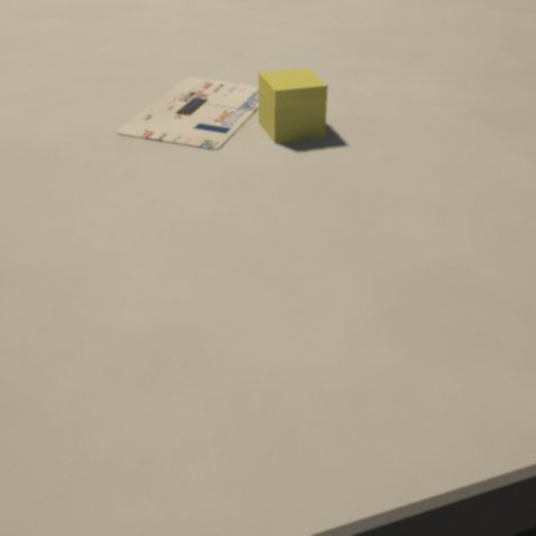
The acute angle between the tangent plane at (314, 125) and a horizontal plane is 90°.
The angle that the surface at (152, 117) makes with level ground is 0°.
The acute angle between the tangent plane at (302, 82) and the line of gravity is 89°.
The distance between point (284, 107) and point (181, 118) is 6.0 cm.
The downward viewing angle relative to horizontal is 35°.
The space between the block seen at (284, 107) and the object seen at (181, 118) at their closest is 0.7 cm.
